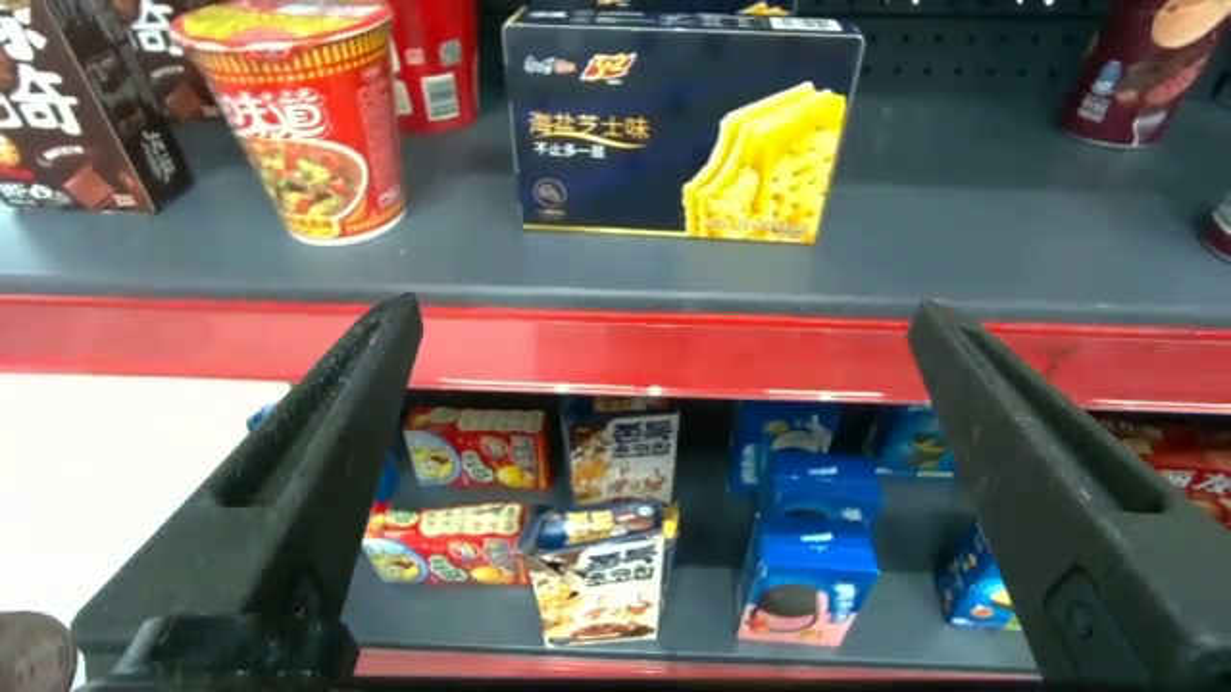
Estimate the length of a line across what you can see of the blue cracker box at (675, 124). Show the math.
Physical size ~ 15.7 cm
Edge pixels: (510, 117), (840, 132)
Size in the image = sqrt((840 - 510)**2 + (132 - 117)**2) = 330 px
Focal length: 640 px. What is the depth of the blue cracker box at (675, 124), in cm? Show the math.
Distance from the camera = focal length * physical size / size in the image = 640 * 15.7 / 330 = 30.4 cm
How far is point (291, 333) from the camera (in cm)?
30.7
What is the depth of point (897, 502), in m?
0.695
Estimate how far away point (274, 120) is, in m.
0.286
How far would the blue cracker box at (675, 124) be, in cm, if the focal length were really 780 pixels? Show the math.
Distance from the camera = focal length * physical size / size in the image = 780 * 15.7 / 330 = 37.1 cm
